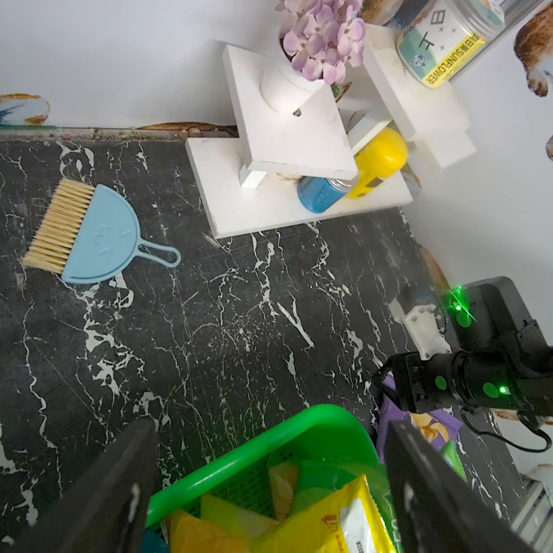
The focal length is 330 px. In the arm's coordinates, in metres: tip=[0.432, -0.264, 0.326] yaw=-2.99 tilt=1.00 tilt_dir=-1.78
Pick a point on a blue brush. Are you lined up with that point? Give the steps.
Blue brush: at (89, 233)
Where the gripper would land, going straight down: (130, 424)
Offset right in the picture ≈ -0.079 m
Offset up in the picture ≈ 0.189 m
Picture right, in the arm's axes = (cos(yaw), sin(yaw)) = (cos(-2.99), sin(-2.99)) = (-0.989, -0.151)
Picture up, in the arm's axes = (-sin(yaw), cos(yaw)) = (0.151, -0.989)
Move = offset right × picture right + offset up × picture up = -0.079 × (-0.989, -0.151) + 0.189 × (0.151, -0.989) = (0.107, -0.175) m
Target = tip + move = (0.432, -0.264) + (0.107, -0.175) = (0.539, -0.439) m
Length of the move = √(0.107² + (-0.175)²) = 0.205 m
Lined up (within 0.02 m)? 0.205 ≥ 0.02, so no
